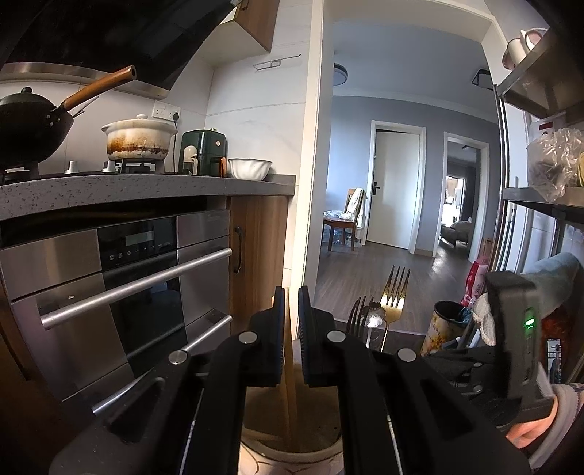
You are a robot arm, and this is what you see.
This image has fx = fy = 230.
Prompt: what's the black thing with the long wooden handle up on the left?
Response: It's a wok.

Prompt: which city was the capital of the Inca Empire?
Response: Cusco

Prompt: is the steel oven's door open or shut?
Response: The oven door is shut.

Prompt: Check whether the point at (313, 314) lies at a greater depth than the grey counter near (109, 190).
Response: No.

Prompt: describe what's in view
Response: A kitchen seen from low down, with a black gripper in front of a pot of utensils, a steel oven and counter with cookware on the left, metal shelves on the right, and a grey-walled room behind.

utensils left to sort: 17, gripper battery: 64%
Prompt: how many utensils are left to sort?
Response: 17 utensils

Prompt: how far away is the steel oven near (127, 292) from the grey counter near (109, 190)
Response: Approximately 17.2 cm.

